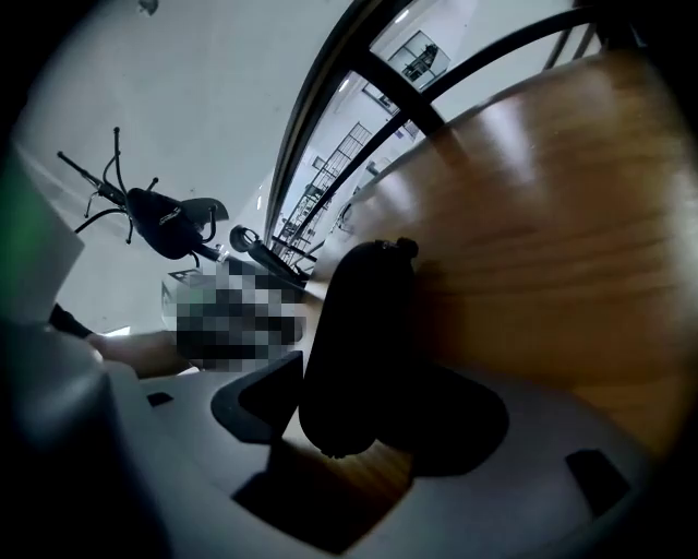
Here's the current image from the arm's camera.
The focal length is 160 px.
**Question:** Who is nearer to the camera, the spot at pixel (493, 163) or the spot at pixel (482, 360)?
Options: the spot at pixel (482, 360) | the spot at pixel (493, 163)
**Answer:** the spot at pixel (482, 360)

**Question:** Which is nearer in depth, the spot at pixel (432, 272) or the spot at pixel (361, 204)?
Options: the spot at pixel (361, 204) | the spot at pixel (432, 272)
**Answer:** the spot at pixel (432, 272)

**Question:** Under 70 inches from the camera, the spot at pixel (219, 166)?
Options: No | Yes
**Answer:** No

